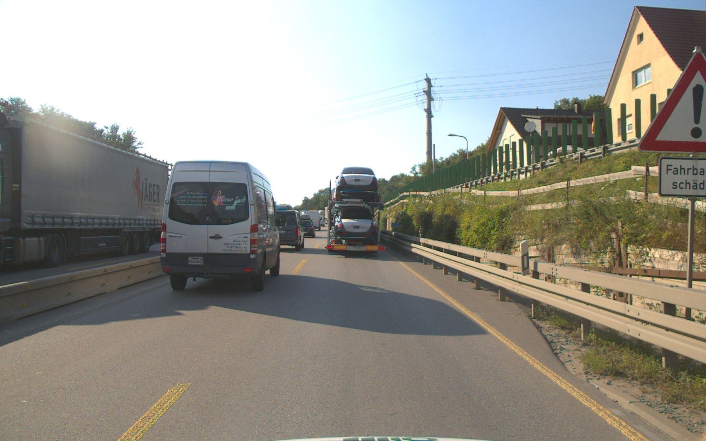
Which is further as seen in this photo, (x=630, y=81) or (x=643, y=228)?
(x=630, y=81)

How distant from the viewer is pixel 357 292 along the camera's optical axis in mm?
12846

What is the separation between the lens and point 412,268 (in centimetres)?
1965

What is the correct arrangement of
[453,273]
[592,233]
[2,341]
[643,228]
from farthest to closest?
[453,273]
[592,233]
[643,228]
[2,341]

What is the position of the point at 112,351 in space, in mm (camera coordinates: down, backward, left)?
(1487, -6883, 2851)

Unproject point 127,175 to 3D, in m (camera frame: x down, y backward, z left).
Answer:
(-1.57, -23.61, 9.22)

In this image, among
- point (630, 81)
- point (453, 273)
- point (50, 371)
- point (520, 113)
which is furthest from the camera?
point (520, 113)

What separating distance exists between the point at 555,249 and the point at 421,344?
23.8 ft

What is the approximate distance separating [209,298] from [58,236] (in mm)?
8809

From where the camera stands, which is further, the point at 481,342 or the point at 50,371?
the point at 481,342

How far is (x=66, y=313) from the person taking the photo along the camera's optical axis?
31.5ft

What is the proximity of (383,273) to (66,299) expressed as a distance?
952 centimetres

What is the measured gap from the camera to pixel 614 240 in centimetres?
1116

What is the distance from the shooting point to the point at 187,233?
1110cm

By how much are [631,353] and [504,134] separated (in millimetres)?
55597

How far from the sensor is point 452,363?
6.49 metres

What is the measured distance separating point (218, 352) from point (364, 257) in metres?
18.6

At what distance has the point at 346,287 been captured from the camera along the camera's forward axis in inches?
552

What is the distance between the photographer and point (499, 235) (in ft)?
57.6

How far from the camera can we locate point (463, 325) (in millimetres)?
8990

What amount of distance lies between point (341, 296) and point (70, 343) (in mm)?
5980

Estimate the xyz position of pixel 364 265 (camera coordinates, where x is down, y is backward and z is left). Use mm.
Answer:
(1629, -20752, -187)
